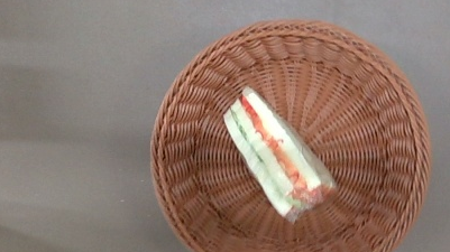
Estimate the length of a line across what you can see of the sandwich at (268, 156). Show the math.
True span ≈ 5.6 cm
Opposite edges: (252, 171), (296, 133)
Span in pixels = √((296 - 252)² + (171 - 133)²) = 58 px
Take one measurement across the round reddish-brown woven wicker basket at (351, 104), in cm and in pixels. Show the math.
True span ≈ 29.0 cm
Opposite edges: (152, 156), (429, 156)
Span in pixels = 429 - 152 = 277 px
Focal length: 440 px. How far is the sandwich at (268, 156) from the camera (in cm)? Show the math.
Depth = focal length · true span / span in pixels = 440 · 5.6 / 58 = 42.5 cm
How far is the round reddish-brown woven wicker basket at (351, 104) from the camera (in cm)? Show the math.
Depth = focal length · true span / span in pixels = 440 · 29.0 / 277 = 46.1 cm
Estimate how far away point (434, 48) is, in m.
0.485
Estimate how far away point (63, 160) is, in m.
0.515
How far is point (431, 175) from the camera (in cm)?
51.3
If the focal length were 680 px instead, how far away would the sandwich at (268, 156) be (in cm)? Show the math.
Depth = focal length · true span / span in pixels = 680 · 5.6 / 58 = 65.7 cm
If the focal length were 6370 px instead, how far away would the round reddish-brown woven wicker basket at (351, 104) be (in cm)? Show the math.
Depth = focal length · true span / span in pixels = 6370 · 29.0 / 277 = 666.9 cm
